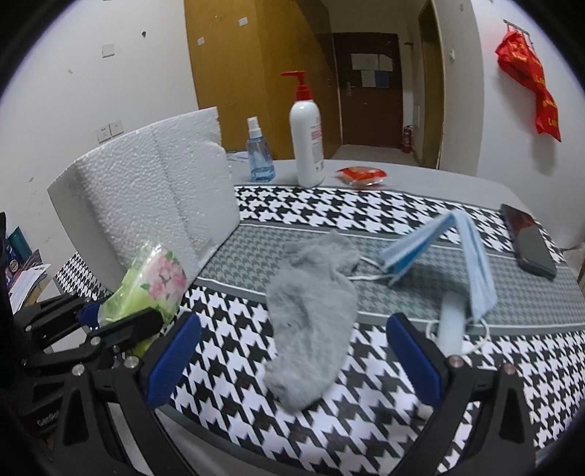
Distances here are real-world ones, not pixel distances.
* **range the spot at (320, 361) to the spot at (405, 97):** 154.6 in
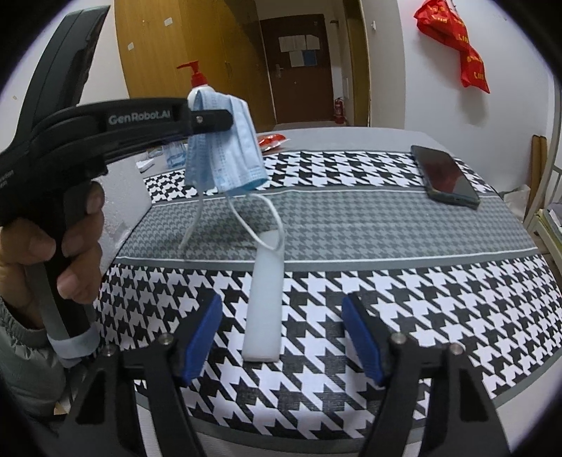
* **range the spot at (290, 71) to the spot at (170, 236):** 148.5 in
